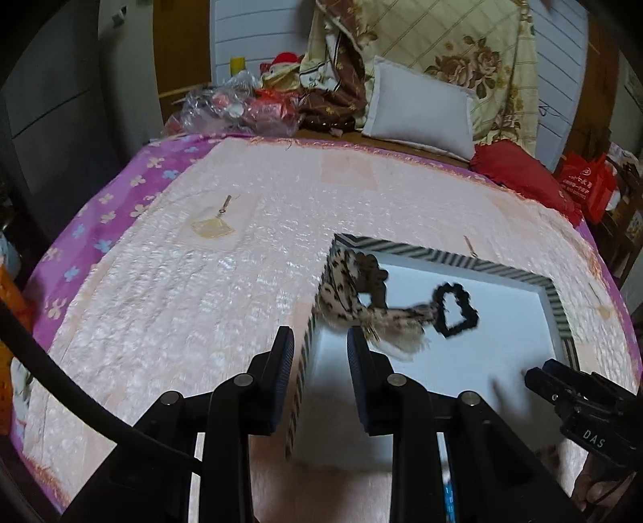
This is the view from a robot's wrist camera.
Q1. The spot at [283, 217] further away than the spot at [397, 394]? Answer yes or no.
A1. yes

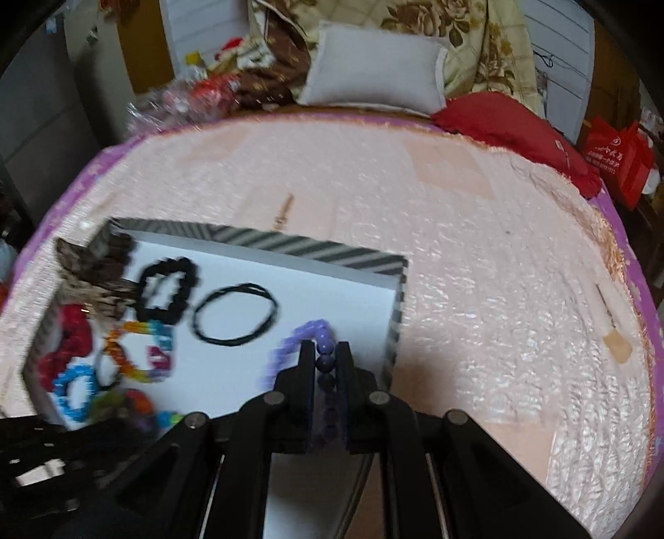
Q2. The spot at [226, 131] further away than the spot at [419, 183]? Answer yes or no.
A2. yes

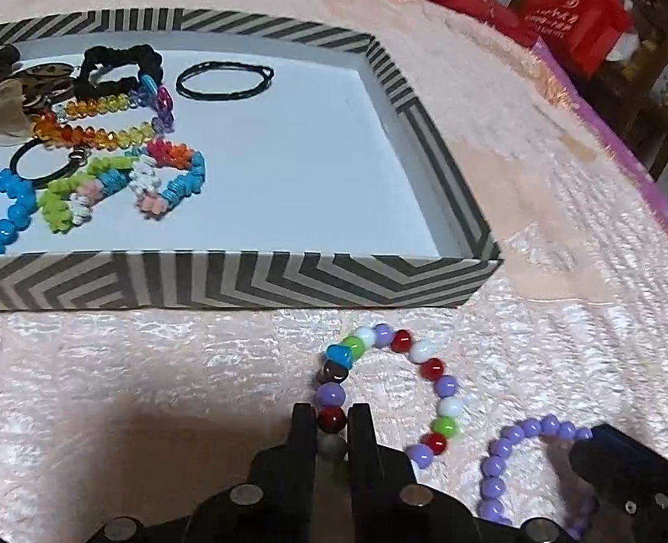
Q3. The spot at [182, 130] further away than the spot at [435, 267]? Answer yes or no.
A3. yes

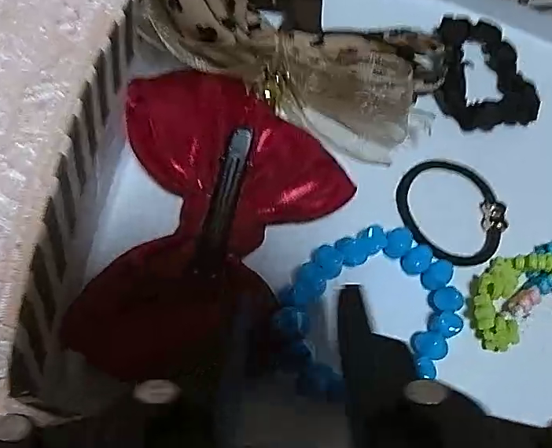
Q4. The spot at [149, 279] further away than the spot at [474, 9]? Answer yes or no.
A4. no

